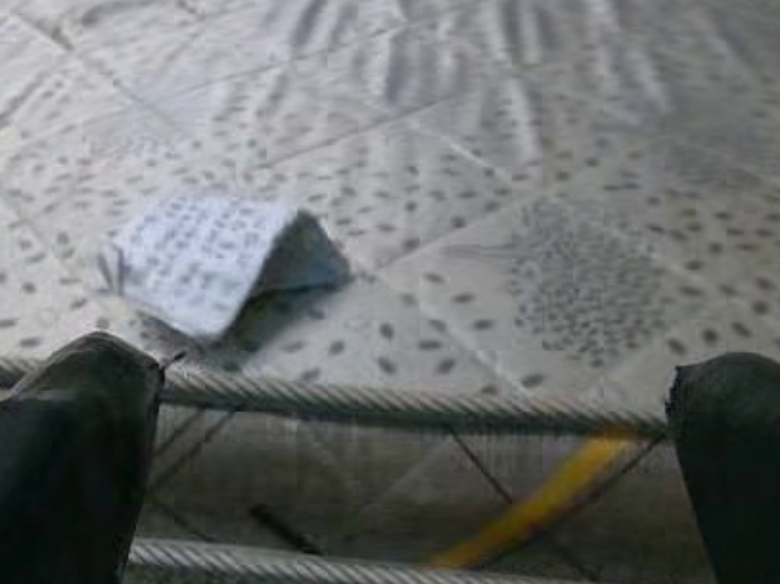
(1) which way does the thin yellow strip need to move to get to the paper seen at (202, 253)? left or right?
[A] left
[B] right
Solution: [A] left
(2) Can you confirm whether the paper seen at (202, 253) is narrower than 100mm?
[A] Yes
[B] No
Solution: [A] Yes
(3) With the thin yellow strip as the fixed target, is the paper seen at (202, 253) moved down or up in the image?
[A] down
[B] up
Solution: [A] down
